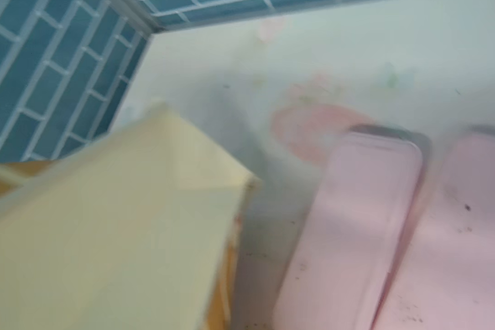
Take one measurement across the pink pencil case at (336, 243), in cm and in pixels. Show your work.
True span ≈ 8.7 cm
Edge pixels: (301, 232), (393, 261)
Span in the image = sqrt((393 - 301)^2 + (261 - 232)^2) = 96 px
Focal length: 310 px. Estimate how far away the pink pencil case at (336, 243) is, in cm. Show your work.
Distance = focal length * true span / span in the image = 310 * 8.7 / 96 = 28.1 cm
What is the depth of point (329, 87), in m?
0.390
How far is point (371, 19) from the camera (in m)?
0.397
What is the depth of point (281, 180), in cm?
37.7
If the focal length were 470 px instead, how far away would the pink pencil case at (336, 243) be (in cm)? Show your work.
Distance = focal length * true span / span in the image = 470 * 8.7 / 96 = 42.6 cm
